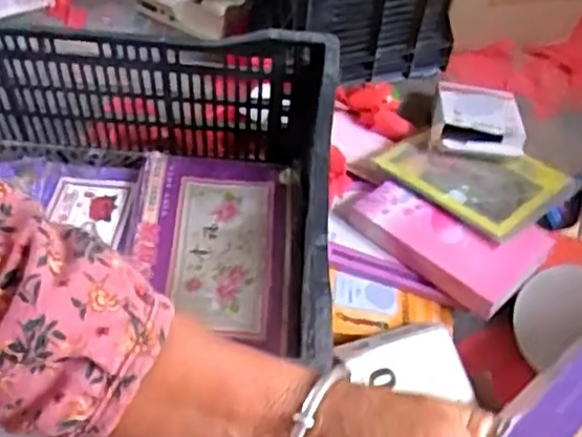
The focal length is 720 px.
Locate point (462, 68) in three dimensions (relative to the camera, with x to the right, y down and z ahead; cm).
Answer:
(27.4, -23.8, 114.9)

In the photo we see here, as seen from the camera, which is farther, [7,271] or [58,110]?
[58,110]

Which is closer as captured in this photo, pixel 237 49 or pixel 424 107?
pixel 237 49

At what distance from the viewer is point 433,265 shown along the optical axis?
0.866 meters

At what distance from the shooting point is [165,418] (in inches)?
11.39

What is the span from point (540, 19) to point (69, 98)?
727 millimetres

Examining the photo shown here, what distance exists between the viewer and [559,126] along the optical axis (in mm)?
1114

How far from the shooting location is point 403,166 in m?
0.956

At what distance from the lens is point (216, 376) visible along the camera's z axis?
0.290 metres

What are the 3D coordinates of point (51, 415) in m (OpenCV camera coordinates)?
(-0.097, 0.080, 0.288)

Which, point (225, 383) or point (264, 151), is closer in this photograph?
point (225, 383)

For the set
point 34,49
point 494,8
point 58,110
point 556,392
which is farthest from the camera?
point 494,8

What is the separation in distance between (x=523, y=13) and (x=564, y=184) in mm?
315

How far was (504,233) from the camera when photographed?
2.866 feet

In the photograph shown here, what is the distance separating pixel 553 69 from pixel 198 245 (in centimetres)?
70.9

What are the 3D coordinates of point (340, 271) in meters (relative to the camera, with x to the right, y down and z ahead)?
(0.059, 0.063, 0.859)

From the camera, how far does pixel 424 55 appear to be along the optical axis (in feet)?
3.637

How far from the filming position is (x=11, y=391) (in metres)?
0.291

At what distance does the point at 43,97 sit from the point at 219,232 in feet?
0.914

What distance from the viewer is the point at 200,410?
28.8 centimetres

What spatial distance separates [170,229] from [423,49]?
506 millimetres

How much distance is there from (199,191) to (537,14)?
618 mm

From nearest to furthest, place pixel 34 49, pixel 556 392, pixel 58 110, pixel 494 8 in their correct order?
pixel 556 392 → pixel 34 49 → pixel 58 110 → pixel 494 8
